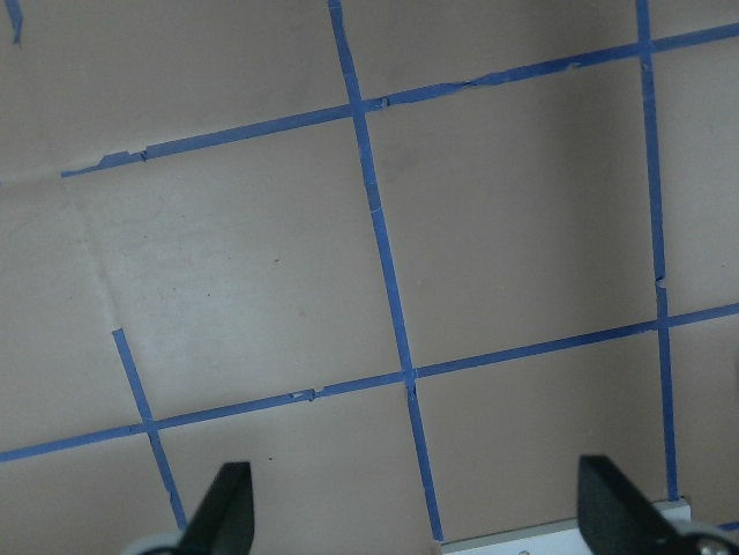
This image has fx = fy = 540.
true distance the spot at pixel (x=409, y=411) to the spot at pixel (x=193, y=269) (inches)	9
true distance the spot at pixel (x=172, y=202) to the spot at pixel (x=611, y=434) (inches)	18
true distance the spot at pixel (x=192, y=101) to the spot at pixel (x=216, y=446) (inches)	12
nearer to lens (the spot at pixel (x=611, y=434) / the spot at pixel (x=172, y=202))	spot at pixel (x=172, y=202)
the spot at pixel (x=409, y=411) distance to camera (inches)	20
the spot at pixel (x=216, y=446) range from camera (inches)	20
